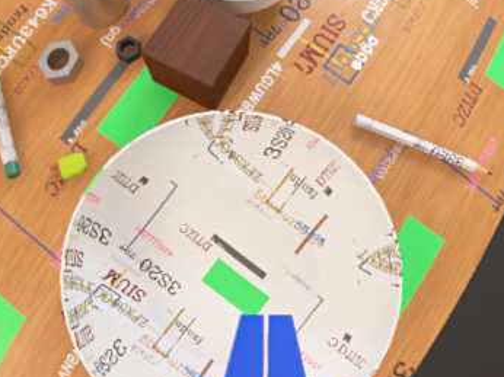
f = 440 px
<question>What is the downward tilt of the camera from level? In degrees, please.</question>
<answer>82 deg</answer>
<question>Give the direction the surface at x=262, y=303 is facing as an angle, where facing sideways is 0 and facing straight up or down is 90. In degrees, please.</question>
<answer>90 deg</answer>
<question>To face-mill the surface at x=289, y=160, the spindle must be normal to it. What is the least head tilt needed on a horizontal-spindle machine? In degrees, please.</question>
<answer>40 deg</answer>
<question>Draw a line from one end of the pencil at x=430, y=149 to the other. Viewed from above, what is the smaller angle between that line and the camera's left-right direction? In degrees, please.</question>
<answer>19 deg</answer>
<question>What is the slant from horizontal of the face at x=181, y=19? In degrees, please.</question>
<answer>0 deg</answer>
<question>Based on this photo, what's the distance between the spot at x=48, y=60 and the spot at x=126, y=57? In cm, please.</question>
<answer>7 cm</answer>
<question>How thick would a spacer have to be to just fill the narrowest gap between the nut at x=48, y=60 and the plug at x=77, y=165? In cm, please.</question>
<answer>6 cm</answer>
